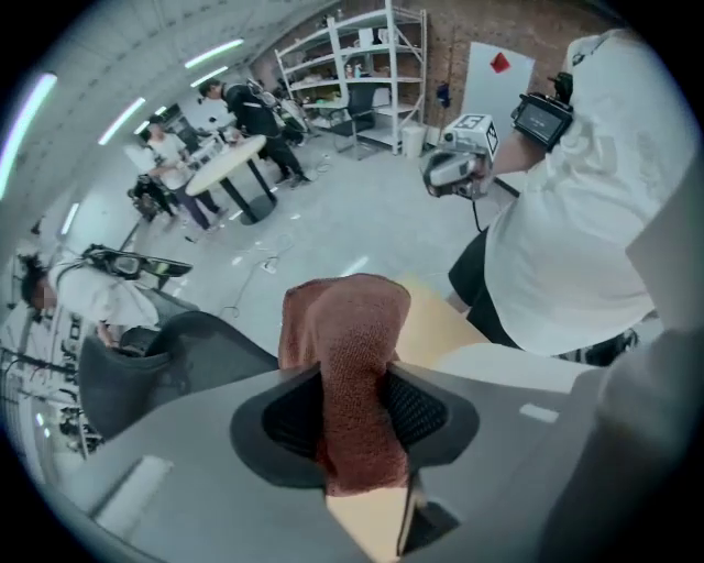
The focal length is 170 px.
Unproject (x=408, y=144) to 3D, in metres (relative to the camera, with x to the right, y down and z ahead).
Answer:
(0.764, -1.848, 1.789)

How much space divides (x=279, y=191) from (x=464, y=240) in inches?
90.34

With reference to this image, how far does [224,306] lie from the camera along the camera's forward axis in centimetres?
140.3

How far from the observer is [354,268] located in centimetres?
137.1

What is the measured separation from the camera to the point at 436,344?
1.245 feet

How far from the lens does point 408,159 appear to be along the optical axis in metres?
1.96

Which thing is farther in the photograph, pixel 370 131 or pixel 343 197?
pixel 370 131

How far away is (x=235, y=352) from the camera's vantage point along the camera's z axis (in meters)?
0.32

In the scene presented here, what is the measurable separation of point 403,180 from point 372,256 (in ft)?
3.79

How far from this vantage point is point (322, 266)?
1.42 metres

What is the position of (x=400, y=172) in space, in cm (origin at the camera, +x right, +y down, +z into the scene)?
(62.7, -140.2, 184.7)

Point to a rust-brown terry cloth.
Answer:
(345,329)

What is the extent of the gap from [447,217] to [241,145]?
7.558 ft

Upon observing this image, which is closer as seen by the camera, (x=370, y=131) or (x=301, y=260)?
(x=301, y=260)

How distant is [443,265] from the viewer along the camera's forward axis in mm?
1286

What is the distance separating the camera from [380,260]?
54.13 inches

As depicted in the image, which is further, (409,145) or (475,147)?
(409,145)

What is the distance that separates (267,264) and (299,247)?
0.36 metres
